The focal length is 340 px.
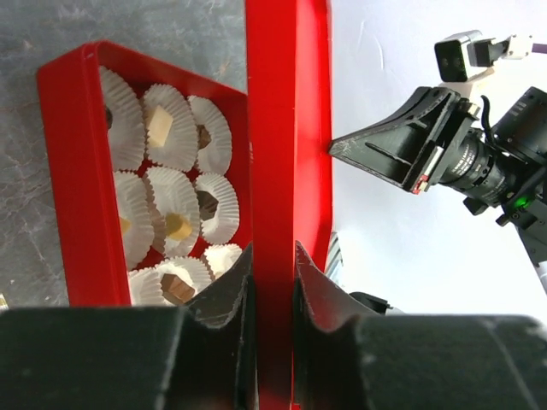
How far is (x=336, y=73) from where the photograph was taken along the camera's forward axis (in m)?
0.691

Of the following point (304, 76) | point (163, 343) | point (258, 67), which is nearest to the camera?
point (163, 343)

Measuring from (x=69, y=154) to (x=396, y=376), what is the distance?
0.257 metres

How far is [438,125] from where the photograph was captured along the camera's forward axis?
12.26 inches

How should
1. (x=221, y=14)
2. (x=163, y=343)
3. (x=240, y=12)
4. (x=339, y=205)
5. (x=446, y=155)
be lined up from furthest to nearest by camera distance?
(x=339, y=205) > (x=240, y=12) > (x=221, y=14) > (x=446, y=155) > (x=163, y=343)

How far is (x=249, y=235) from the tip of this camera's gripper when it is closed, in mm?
254

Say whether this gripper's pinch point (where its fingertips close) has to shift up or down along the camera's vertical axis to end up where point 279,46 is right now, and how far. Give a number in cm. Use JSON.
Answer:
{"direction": "up", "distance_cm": 5.8}

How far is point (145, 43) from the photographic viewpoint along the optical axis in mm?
333

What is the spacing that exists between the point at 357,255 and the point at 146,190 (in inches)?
24.35

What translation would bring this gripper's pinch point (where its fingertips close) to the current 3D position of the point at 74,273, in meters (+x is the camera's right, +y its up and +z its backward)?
(-0.145, -0.030, -0.089)

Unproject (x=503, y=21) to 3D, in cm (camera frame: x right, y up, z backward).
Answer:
(38.4, 31.4, -56.4)

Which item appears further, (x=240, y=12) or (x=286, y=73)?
(x=240, y=12)

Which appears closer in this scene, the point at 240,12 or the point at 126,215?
the point at 126,215

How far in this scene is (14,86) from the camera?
226 mm

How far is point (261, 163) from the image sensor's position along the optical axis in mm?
91

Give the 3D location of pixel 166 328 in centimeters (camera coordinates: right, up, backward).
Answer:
(-1.1, -1.2, -3.4)

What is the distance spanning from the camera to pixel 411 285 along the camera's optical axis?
2.558ft

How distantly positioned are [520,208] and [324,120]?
0.721 feet

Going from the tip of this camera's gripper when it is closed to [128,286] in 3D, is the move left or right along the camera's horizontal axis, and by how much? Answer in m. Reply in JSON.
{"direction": "left", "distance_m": 0.098}

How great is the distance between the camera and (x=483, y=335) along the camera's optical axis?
0.105ft

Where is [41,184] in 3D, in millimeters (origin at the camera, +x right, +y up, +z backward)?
(-169, 15, -236)

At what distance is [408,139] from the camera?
323mm

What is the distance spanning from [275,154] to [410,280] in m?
0.776

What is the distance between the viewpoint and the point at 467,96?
1.041ft

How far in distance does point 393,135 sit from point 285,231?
25.9cm

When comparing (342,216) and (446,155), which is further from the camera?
(342,216)
